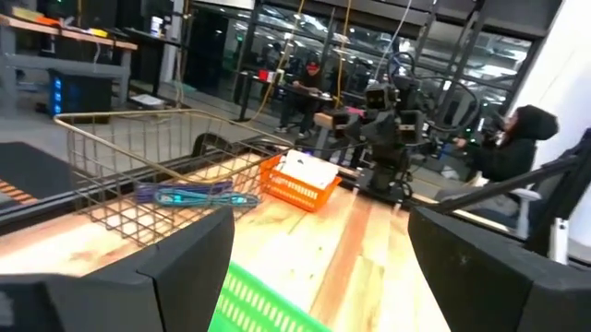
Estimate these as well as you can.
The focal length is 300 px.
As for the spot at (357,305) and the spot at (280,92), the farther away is the spot at (280,92).
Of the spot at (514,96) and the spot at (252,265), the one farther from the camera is the spot at (514,96).
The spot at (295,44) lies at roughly four hundred twenty-six centimetres from the camera.
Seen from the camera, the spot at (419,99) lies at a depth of sixty-four centimetres.
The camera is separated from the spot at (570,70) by three hundred fifteen centimetres.
